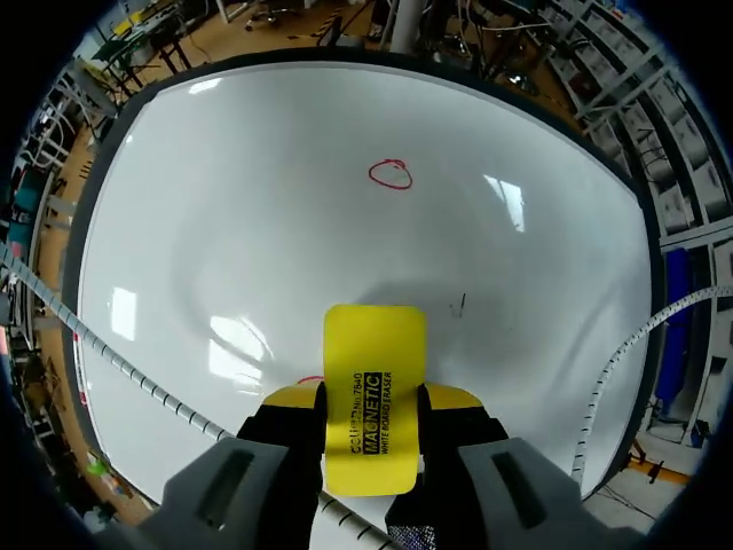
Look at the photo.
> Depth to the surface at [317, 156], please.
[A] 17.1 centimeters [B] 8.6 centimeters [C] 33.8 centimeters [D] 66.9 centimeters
[A]
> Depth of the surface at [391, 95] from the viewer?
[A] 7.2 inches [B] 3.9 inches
[A]
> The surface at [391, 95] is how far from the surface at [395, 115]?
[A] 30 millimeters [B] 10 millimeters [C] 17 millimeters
[A]
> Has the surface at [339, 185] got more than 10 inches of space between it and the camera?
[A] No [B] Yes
[A]
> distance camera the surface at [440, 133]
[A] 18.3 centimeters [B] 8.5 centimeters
[A]
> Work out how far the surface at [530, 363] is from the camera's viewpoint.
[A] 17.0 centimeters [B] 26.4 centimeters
[A]
